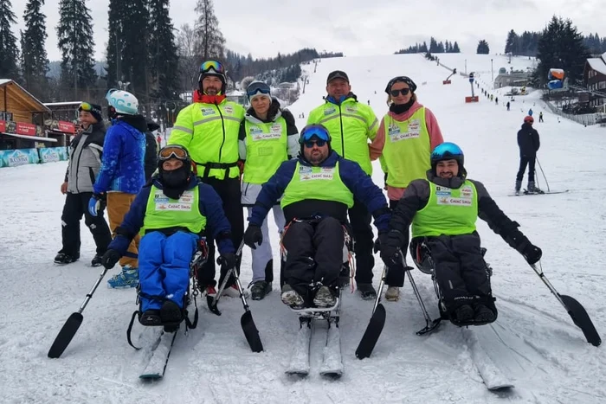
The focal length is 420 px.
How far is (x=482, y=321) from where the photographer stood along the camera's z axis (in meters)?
2.67

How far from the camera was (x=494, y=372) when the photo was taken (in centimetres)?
246

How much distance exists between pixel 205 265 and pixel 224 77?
186 centimetres

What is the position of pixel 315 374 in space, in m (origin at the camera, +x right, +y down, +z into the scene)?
(0.08, 1.06, 2.61)

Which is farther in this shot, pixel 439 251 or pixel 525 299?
pixel 525 299

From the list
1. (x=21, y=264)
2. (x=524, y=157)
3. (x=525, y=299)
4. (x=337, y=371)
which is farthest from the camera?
(x=524, y=157)

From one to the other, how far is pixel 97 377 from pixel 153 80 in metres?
42.0

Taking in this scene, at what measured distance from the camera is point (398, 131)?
4.03m

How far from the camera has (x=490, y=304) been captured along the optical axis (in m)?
2.79

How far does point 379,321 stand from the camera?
2.85 metres

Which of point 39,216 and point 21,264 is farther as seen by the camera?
point 39,216

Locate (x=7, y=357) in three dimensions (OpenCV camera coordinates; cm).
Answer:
(-199, 105, 286)

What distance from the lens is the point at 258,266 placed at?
4176mm

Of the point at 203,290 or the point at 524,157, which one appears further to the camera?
the point at 524,157

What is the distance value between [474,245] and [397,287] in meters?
1.04

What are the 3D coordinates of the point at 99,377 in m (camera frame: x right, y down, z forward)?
(-1.26, 1.09, 2.62)

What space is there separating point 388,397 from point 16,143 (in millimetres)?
32852

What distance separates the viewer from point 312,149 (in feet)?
11.8

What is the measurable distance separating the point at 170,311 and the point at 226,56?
3975 cm

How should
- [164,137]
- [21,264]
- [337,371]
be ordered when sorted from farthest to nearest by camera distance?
[164,137], [21,264], [337,371]

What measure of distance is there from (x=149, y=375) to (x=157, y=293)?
1.69 feet

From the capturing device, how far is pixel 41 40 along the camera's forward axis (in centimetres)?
4325

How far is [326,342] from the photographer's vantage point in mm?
2994
